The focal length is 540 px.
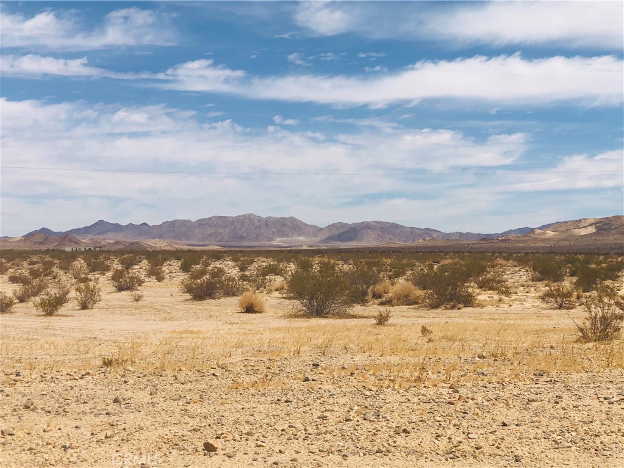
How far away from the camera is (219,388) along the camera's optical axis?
9514 millimetres

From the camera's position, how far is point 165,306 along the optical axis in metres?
26.1

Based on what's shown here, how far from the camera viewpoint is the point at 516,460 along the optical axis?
6356 millimetres

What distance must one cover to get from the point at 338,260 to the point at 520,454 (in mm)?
53366

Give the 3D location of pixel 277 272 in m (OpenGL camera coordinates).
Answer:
(-2.60, -2.88, -40.15)

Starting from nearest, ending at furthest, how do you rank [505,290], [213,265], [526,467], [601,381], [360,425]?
[526,467] → [360,425] → [601,381] → [505,290] → [213,265]

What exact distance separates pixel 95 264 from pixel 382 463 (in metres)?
47.2

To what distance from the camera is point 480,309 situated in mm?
24441

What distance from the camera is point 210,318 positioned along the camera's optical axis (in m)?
22.3

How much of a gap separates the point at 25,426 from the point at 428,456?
18.1 ft

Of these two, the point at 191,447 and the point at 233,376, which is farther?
the point at 233,376

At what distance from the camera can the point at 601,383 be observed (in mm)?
9479

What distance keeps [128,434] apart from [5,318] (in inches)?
624

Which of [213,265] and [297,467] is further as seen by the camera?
[213,265]

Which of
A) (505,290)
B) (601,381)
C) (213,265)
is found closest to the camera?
(601,381)

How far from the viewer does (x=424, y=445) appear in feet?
22.4

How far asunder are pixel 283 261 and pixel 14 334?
40.2 m

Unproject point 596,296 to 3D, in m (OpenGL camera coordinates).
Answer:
(14.44, -3.19, -27.29)

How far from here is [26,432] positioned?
732 cm

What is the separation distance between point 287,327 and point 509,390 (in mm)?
10234

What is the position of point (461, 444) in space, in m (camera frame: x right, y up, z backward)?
(1.89, -2.67, -6.82)

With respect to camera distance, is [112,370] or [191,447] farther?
[112,370]

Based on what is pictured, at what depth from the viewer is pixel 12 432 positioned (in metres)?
7.31
